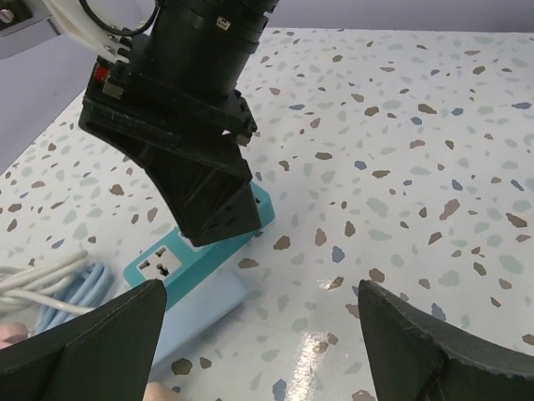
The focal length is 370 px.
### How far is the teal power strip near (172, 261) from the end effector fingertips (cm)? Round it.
approx 22 centimetres

